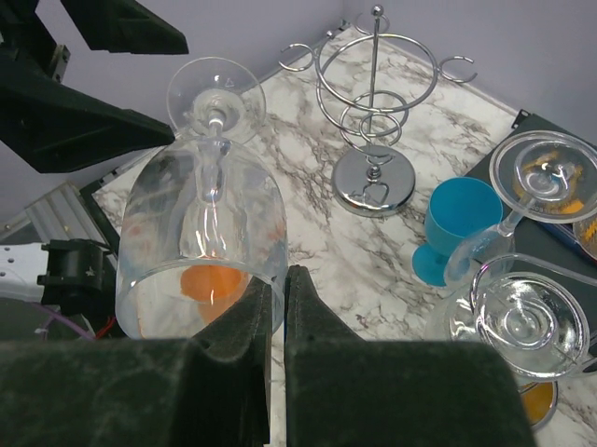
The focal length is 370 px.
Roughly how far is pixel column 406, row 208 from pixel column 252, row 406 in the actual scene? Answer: Best guess: 0.580 meters.
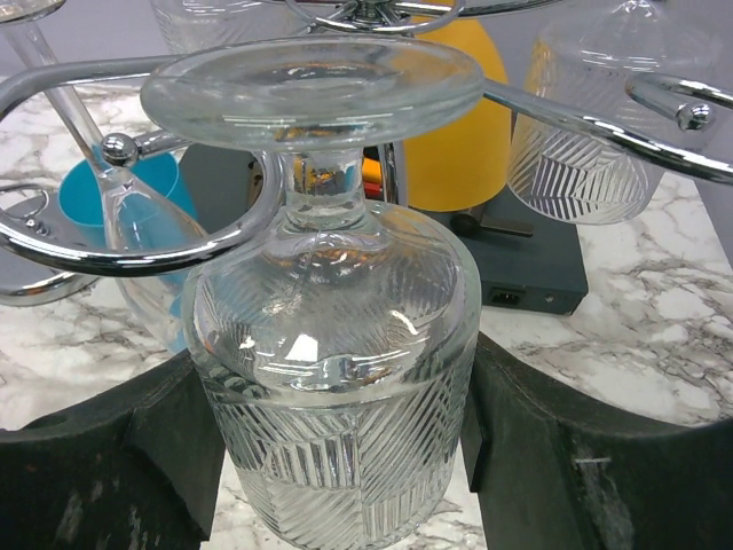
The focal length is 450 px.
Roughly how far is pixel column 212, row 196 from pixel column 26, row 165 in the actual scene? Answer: Best guess: 0.289 meters.
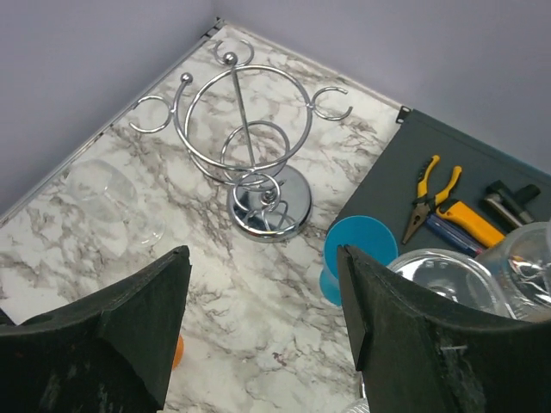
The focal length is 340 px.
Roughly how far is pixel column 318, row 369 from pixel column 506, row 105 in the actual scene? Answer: Best guess: 0.499 meters.
